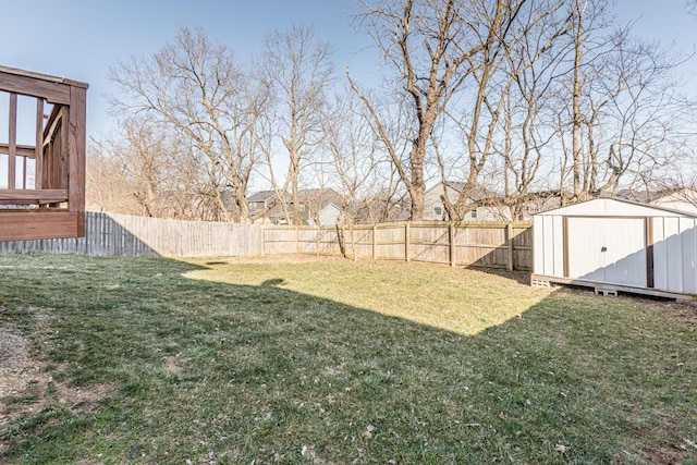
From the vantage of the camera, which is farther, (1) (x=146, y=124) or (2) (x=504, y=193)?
(1) (x=146, y=124)

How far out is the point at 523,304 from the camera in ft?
18.0

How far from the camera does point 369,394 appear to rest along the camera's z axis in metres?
2.43

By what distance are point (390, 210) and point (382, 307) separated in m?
13.2

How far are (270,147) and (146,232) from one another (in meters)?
8.58

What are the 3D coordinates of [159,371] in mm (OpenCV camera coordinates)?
(-1476, 1089, 2545)

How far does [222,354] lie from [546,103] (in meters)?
12.8

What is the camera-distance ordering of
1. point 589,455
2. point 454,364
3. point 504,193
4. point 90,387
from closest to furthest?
point 589,455, point 90,387, point 454,364, point 504,193

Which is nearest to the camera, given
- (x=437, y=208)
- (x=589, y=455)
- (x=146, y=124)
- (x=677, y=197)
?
(x=589, y=455)

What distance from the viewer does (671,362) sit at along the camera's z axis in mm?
3170

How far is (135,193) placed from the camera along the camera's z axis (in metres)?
17.5

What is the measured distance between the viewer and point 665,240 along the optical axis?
5469mm

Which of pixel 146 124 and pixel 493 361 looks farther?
pixel 146 124

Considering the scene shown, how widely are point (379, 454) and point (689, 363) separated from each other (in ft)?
11.1

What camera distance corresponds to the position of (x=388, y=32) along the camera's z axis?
11391 mm

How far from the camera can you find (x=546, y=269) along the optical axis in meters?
7.03

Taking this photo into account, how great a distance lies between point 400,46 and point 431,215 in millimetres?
19579

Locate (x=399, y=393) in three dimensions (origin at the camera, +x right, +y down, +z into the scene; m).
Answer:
(0.38, 1.21, 2.45)

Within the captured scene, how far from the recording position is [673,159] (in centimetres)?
926

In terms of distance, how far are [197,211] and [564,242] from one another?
18642 millimetres

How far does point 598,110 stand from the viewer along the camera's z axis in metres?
10.7

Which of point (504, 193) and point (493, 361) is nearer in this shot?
point (493, 361)

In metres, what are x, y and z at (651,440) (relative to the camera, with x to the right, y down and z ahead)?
(1.87, 1.28, 2.01)
